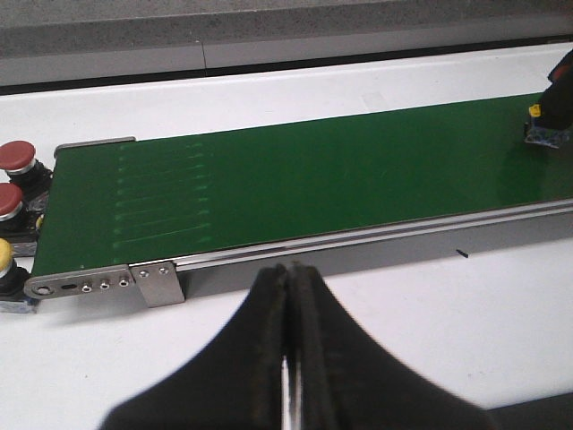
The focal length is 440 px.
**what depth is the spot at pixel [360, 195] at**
It's 402 millimeters away.

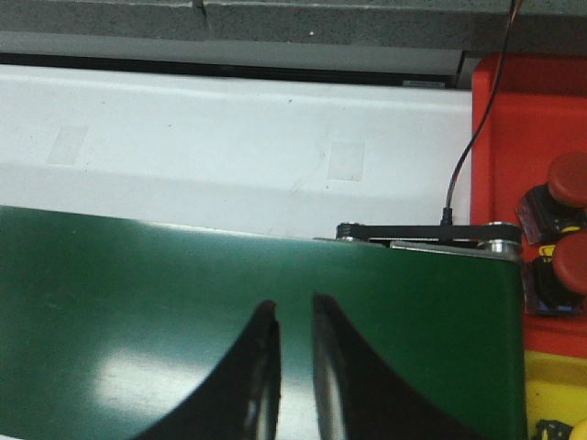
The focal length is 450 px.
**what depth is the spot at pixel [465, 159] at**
It's 380 millimeters away.

